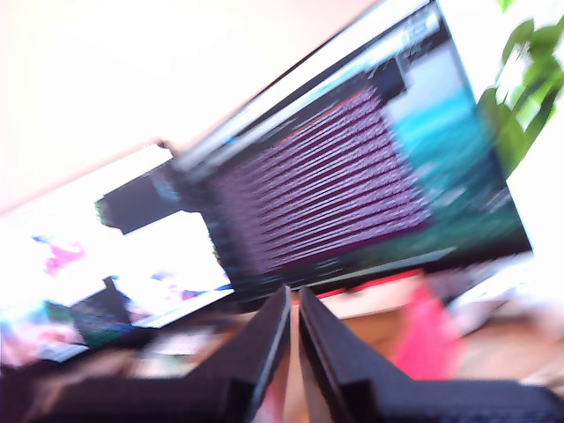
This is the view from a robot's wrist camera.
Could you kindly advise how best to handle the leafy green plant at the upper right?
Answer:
Gently, without bending the leaves.
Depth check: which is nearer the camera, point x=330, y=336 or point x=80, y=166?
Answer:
Point x=330, y=336.
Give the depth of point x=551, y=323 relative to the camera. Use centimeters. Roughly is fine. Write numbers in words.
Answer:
Forty-five centimetres.
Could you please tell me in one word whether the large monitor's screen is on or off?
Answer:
On
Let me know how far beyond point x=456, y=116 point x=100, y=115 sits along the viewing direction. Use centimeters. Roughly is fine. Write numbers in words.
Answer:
Forty-three centimetres.
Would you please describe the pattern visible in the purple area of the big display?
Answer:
It has rows of light, line-like marks running across a dark purple background.
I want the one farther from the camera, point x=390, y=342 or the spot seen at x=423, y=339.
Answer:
Point x=390, y=342.
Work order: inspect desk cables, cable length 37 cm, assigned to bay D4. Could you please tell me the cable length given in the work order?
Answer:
The cable length given in the work order is 37 cm.
